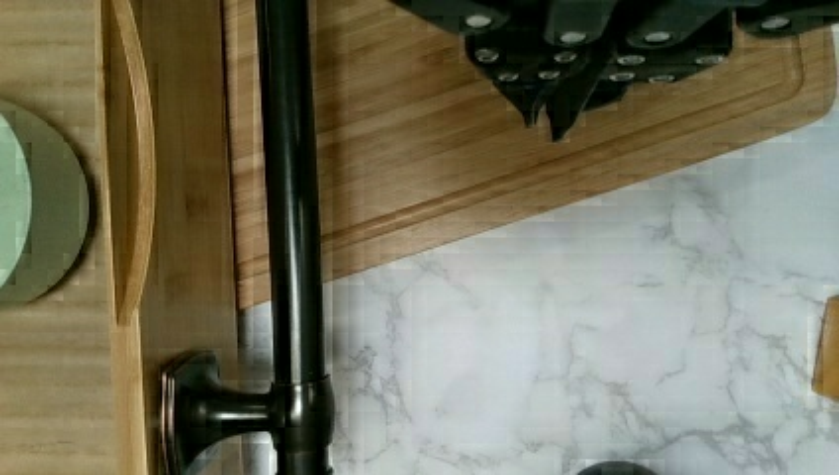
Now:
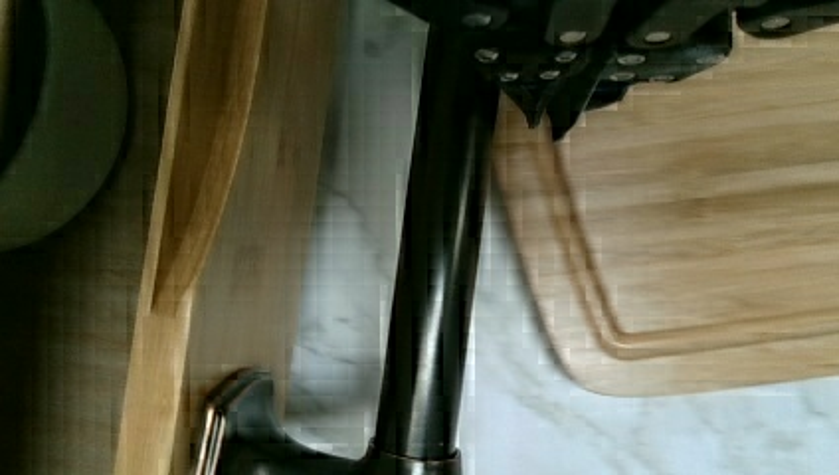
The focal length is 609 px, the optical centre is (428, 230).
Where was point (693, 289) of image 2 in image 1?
hidden
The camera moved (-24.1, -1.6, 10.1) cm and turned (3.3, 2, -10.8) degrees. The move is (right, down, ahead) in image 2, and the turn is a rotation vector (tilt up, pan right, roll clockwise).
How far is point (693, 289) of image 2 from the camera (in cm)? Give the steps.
Same point in image 1: hidden, so can't triangulate
Depth by eye ≈ 22.9 cm
